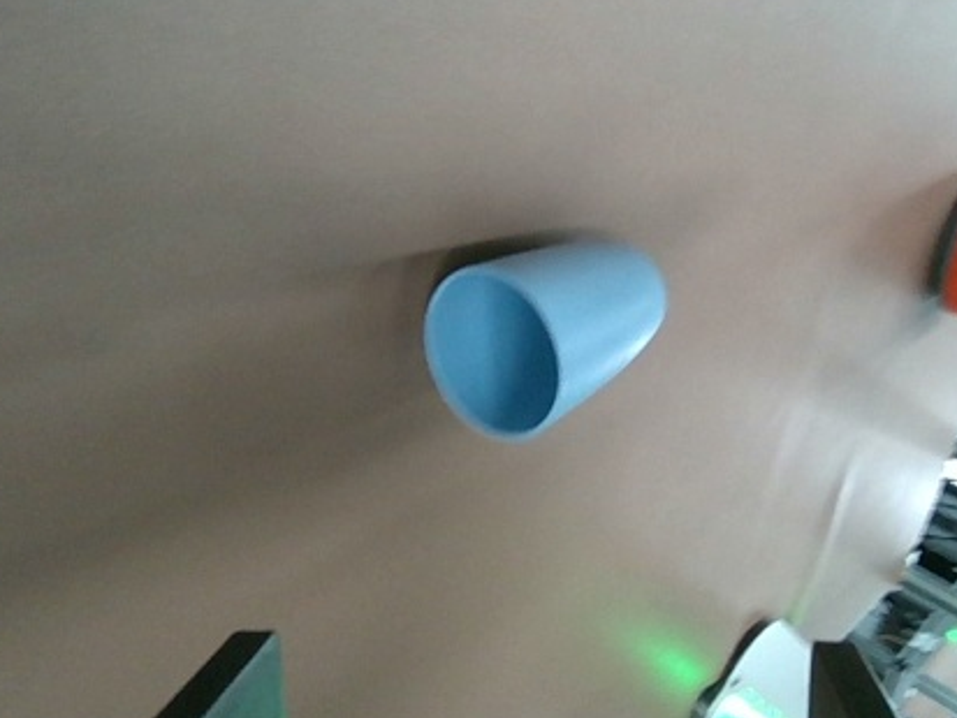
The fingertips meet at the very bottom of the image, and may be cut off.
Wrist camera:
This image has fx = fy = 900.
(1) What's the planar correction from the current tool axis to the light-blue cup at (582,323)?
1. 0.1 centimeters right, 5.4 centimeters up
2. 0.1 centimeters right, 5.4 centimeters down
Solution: 1
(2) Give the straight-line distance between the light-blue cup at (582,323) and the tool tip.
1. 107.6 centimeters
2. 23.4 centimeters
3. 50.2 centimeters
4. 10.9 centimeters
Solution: 2
